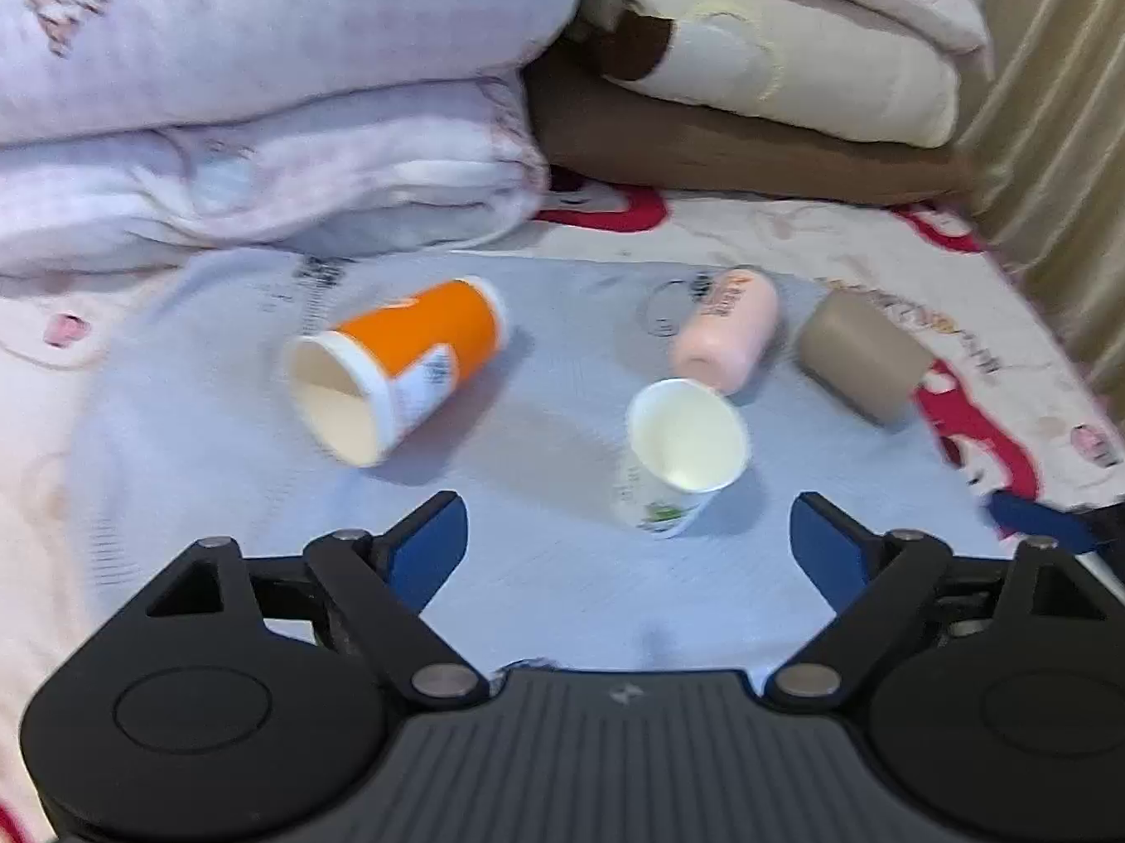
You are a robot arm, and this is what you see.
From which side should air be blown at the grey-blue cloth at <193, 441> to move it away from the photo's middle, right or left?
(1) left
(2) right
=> 2
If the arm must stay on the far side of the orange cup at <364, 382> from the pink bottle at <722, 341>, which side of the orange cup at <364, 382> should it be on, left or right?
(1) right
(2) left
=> 2
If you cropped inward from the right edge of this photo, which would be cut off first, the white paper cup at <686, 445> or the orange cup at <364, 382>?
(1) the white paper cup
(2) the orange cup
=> 1
